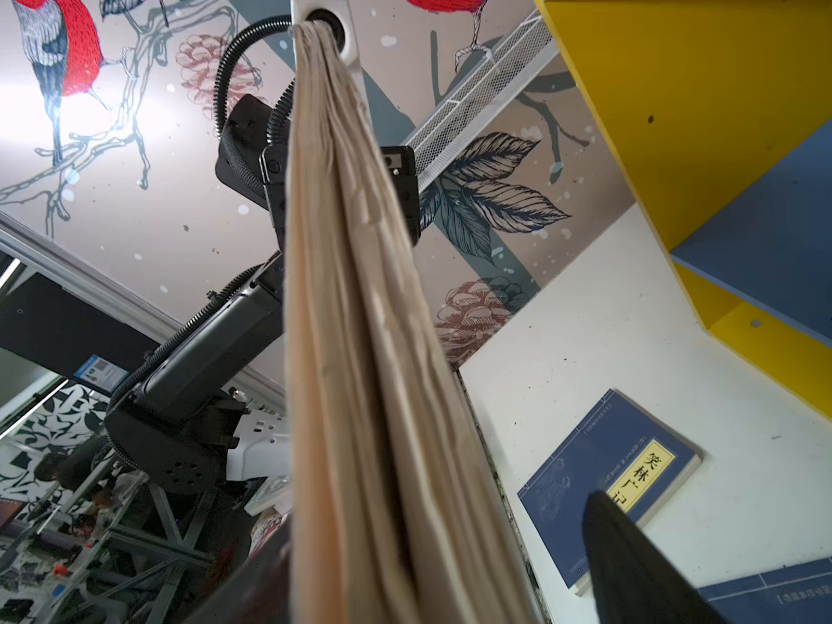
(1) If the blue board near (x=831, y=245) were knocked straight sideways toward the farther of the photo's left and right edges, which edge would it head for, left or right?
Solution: Left.
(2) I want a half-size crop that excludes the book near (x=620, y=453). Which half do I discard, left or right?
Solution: Right.
